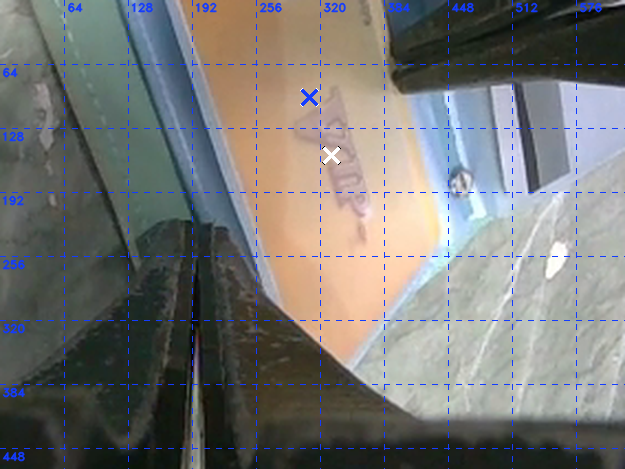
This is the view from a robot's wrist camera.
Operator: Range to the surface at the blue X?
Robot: Close to 155 millimetres.
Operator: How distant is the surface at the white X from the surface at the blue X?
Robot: 13 millimetres or so.
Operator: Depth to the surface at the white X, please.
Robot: It's roughly 163 millimetres from the lens.
